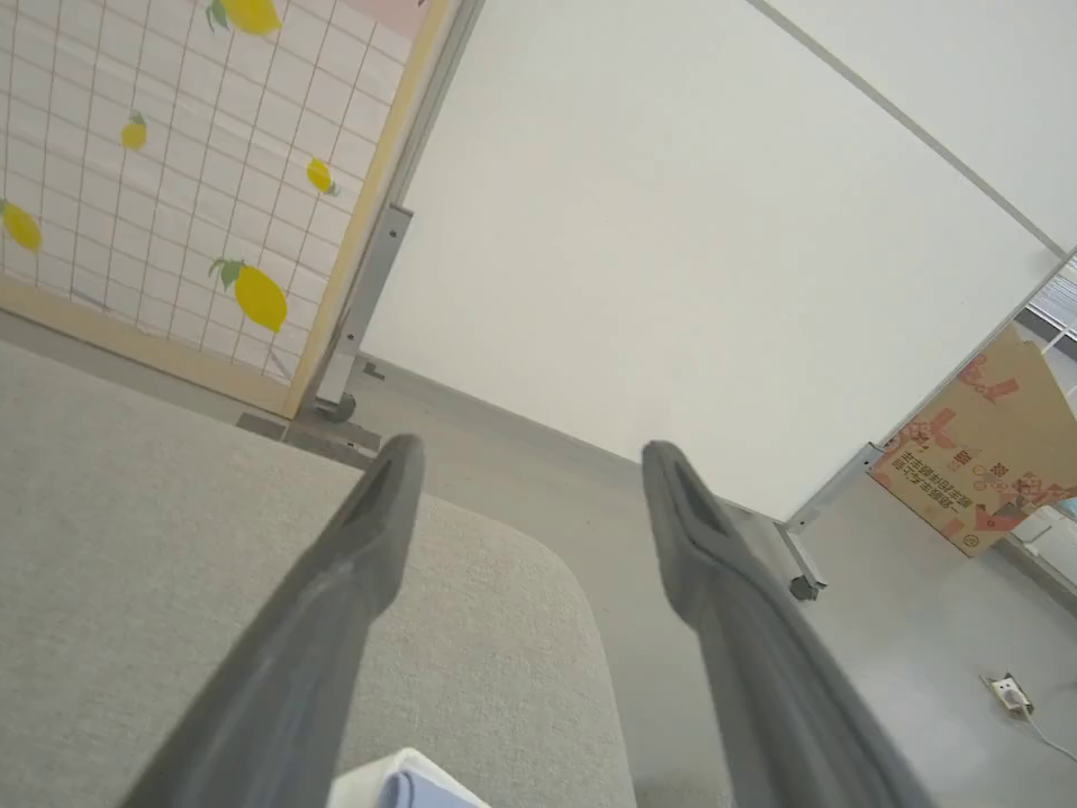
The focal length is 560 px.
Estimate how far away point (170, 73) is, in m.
0.66
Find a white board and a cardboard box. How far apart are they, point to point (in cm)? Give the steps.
White board: pixel (707, 270), depth ~ 100.9 cm
Cardboard box: pixel (987, 457), depth ~ 193.5 cm
Difference in the image plane ~ 140.2 cm
Depth difference = 193.5 - 100.9 = 92.6 cm
Total distance = sqrt(difference in the image plane**2 + depth difference**2) = sqrt(140.2**2 + 92.6**2) = 168.0 cm
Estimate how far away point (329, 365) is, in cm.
97.9
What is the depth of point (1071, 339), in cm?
218.2
